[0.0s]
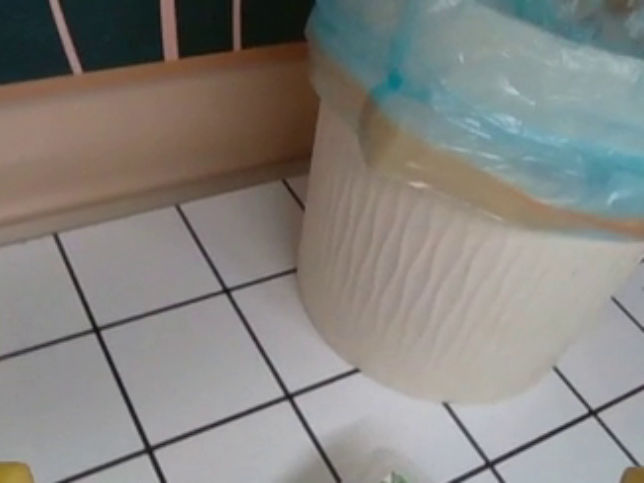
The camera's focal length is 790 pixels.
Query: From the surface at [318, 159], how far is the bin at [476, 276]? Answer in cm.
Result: ~13.1 cm
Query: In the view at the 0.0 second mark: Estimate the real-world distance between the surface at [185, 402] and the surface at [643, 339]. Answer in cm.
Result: ~36.9 cm
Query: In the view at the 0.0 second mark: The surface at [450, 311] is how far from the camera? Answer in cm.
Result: ~47.2 cm
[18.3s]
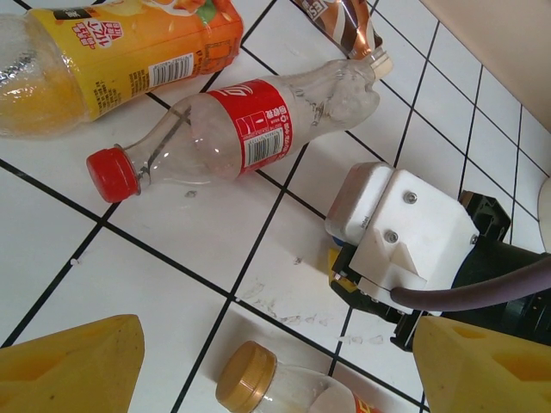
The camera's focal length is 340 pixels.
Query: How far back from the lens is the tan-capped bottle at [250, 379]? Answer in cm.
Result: ~19.2 cm
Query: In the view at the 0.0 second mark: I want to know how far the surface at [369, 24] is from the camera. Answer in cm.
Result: ~38.3 cm
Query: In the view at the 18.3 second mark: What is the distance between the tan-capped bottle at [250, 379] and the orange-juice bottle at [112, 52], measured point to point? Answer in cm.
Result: ~20.1 cm
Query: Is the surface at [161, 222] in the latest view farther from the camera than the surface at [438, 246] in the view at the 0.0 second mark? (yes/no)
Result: No
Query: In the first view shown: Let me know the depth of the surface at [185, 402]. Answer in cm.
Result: ~51.7 cm
